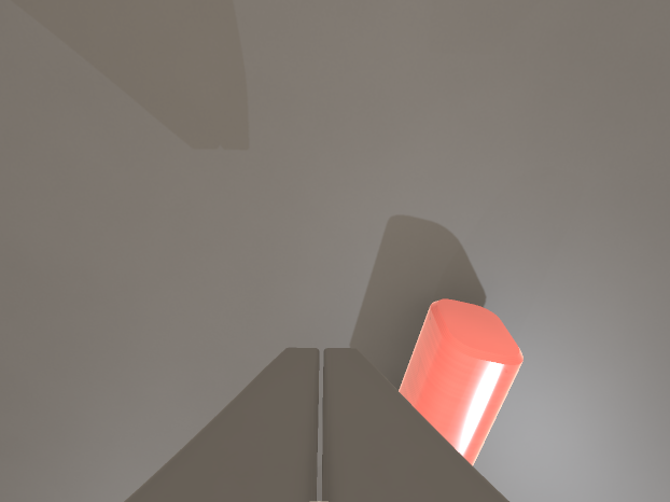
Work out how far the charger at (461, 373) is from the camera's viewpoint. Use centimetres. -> 12.5 cm
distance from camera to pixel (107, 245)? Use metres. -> 0.142 m
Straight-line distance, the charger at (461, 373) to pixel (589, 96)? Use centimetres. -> 8.3 cm
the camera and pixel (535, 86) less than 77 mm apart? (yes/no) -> no
